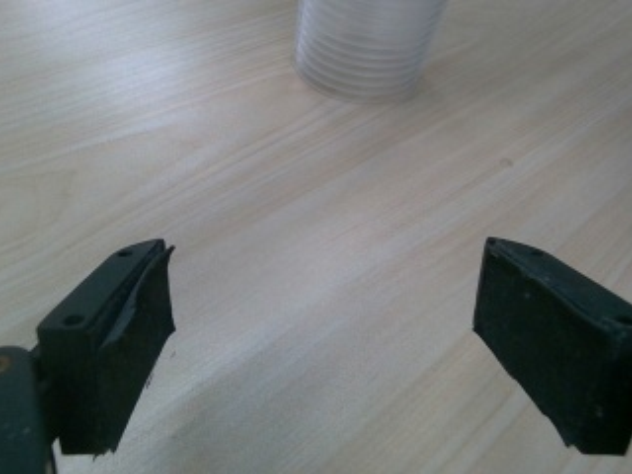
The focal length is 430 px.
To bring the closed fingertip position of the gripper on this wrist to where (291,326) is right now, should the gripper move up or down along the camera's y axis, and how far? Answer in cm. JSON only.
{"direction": "down", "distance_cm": 2.3}

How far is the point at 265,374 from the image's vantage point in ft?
0.45

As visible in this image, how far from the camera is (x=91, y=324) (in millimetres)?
64

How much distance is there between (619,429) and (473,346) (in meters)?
0.09

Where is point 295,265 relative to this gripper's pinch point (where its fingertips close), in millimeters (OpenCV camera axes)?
(-8, 3, 49)

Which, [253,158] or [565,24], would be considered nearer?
[253,158]

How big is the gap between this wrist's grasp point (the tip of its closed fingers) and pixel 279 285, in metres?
0.05

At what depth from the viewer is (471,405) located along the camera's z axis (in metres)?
0.14

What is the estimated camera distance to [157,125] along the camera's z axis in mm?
195

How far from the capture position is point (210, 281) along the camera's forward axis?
153 millimetres

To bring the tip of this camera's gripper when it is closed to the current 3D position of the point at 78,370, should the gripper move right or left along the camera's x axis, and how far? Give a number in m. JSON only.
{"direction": "left", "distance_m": 0.037}

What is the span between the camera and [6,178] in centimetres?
16.5

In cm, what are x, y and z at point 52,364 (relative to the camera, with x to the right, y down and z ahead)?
(-4.1, 2.0, 6.3)

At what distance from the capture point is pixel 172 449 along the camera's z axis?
0.395 feet

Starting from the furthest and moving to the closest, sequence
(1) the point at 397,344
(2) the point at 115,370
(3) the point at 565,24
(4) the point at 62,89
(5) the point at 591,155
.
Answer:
1. (3) the point at 565,24
2. (5) the point at 591,155
3. (4) the point at 62,89
4. (1) the point at 397,344
5. (2) the point at 115,370

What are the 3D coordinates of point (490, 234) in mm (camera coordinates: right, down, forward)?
(73, -1, 187)

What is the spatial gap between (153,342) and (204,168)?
11.1cm

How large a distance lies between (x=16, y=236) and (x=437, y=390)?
0.16 m

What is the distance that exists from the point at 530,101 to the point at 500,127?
3.6 cm

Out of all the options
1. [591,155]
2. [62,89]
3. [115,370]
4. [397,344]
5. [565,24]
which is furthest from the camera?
[565,24]

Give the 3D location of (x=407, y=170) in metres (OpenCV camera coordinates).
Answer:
(0.042, -0.031, 0.202)

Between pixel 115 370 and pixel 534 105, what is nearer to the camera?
pixel 115 370

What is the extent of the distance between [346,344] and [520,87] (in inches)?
7.71

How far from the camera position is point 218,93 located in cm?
21.4

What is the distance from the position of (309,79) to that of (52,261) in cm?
15.2

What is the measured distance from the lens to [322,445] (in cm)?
12.8

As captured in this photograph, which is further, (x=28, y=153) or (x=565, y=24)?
(x=565, y=24)
